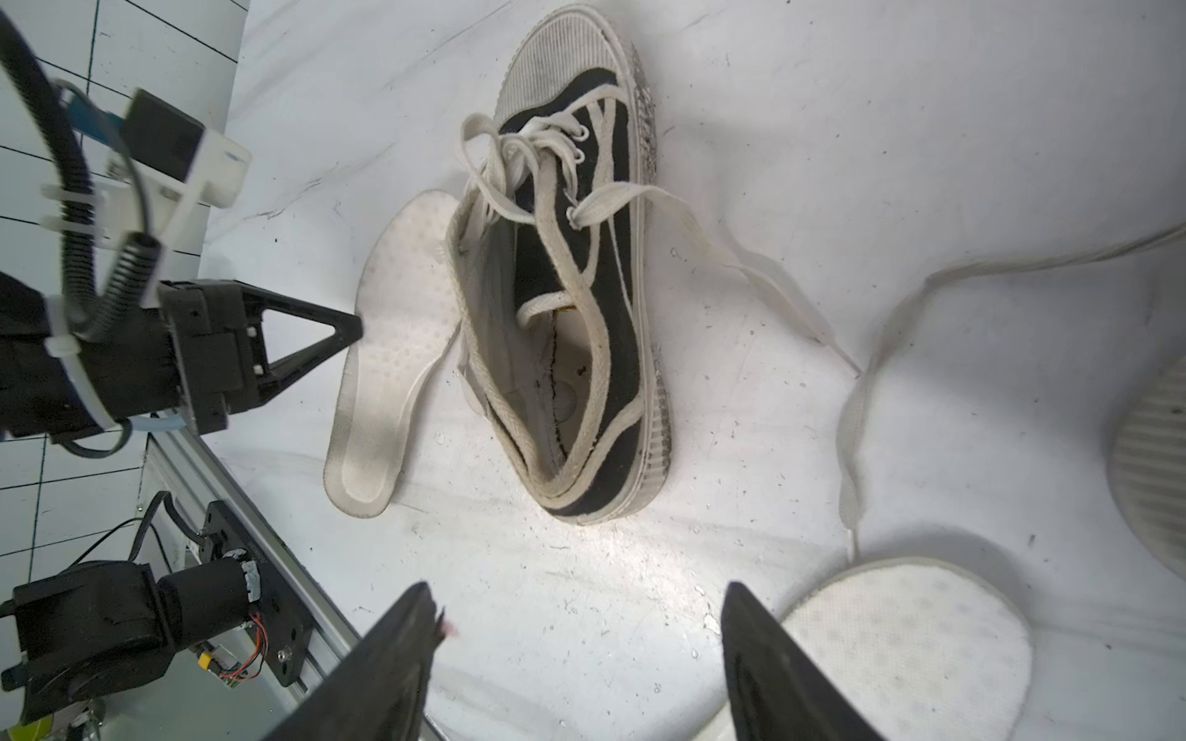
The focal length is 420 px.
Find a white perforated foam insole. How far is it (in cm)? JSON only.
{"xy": [405, 304], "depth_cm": 30.3}
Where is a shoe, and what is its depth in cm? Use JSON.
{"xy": [545, 240], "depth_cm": 15.1}
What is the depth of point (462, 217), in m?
0.184
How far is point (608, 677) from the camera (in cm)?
23.0
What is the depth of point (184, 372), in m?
0.204
